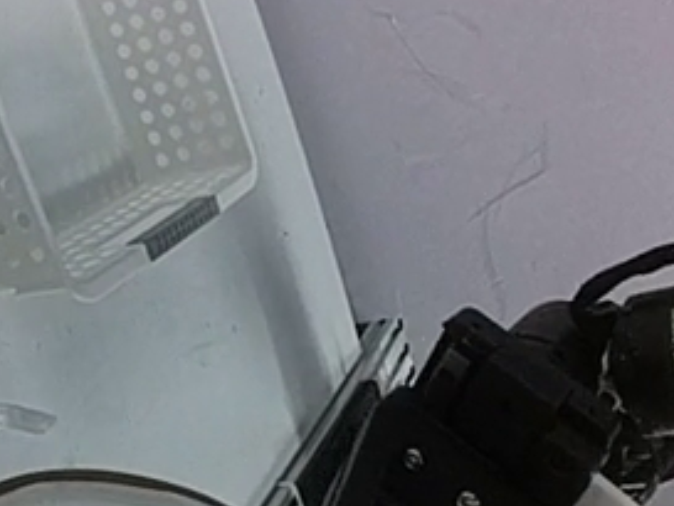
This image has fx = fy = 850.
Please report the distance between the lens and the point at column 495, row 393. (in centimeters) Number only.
25.3
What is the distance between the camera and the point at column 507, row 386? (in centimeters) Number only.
25.1
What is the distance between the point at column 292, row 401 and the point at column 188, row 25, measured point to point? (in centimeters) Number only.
33.4
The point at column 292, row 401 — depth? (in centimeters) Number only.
69.6
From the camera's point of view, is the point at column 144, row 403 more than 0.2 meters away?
yes
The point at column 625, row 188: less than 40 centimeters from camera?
no
